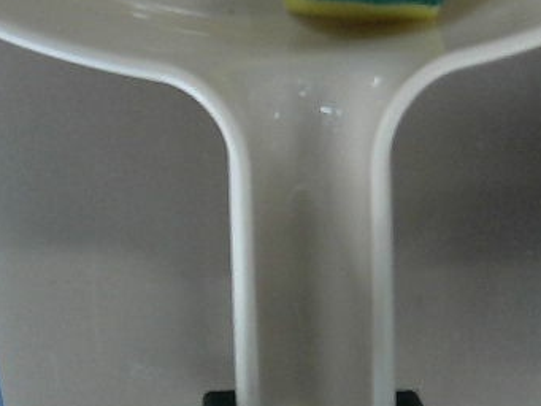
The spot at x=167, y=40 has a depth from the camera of 18.8 cm.
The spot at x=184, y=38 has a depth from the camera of 19.2 cm.
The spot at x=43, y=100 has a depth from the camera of 20.7 cm.
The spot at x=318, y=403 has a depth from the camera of 15.5 cm.
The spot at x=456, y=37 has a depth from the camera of 15.6 cm.
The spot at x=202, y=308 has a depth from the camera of 22.2 cm.
